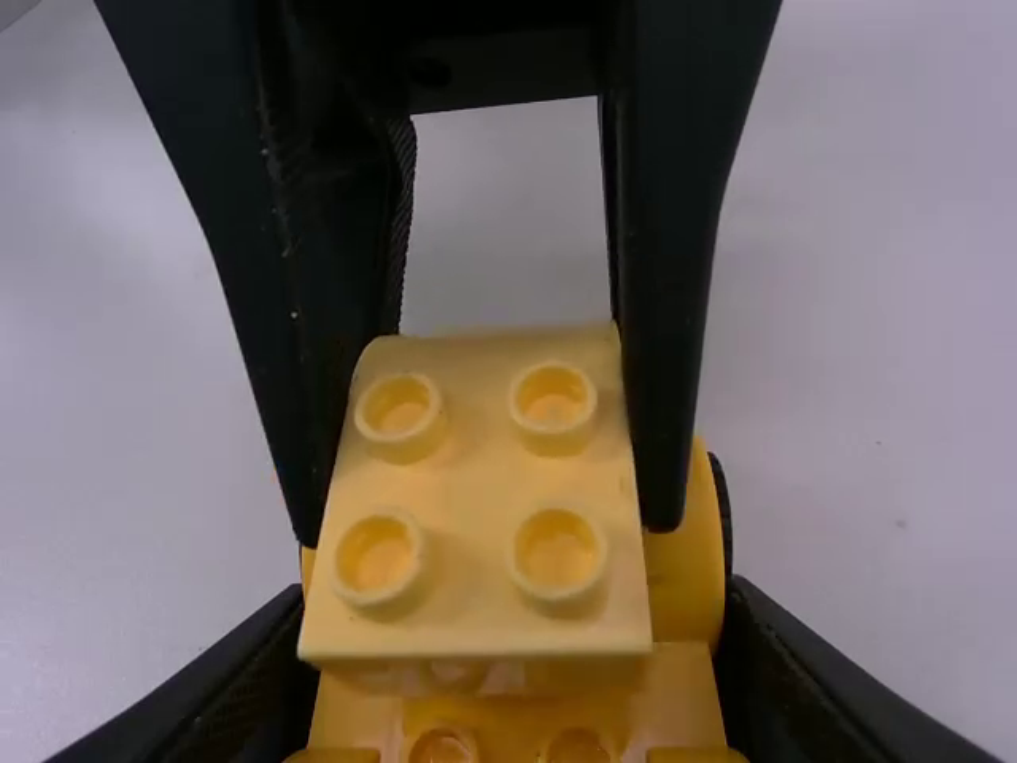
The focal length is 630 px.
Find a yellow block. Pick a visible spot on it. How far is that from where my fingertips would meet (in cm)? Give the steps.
Where the fingertips would meet: pixel (515, 617), depth ~ 9.5 cm
Yellow block: pixel (482, 539), depth ~ 6.4 cm
Forward = object depth - fingertip depth = 6.4 - 9.5 = -3.1 cm
Right of the fingertips ~ -0.4 cm
Down from the fingertips ~ -1.9 cm
Distance = sqrt(forward**2 + right**2 + down**2) = sqrt((-3.1)**2 + (-0.4)**2 + (-1.9)**2) = 3.7 cm
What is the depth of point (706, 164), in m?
0.059
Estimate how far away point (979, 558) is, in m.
0.101
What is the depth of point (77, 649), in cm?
11.0
